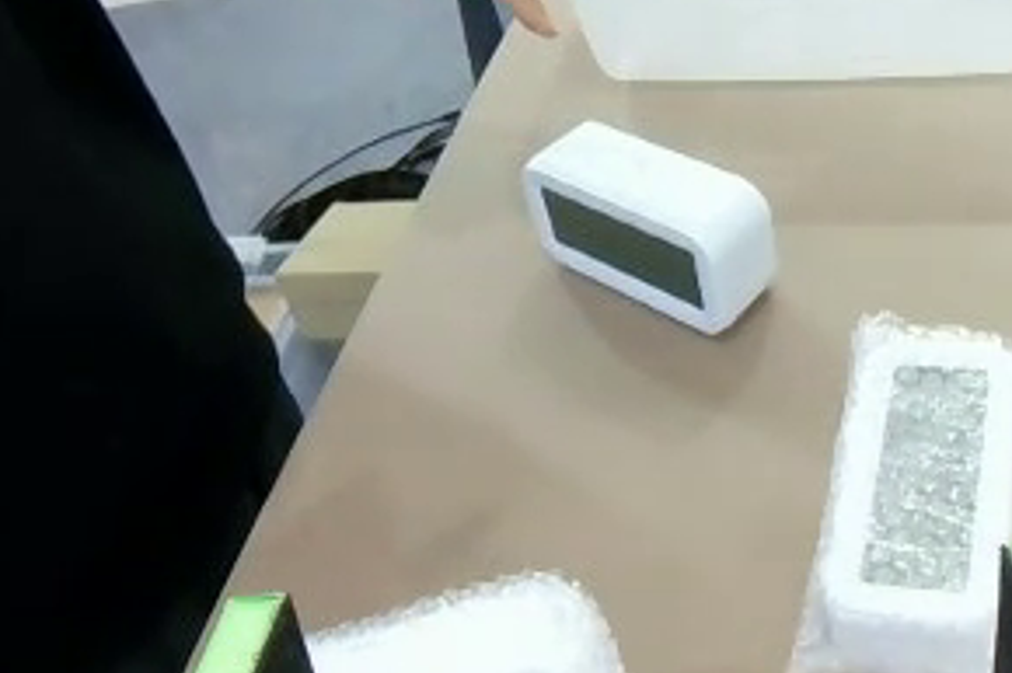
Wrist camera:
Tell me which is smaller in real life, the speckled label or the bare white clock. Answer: speckled label
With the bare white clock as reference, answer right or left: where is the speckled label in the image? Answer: right
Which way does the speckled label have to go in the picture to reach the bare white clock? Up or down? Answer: up
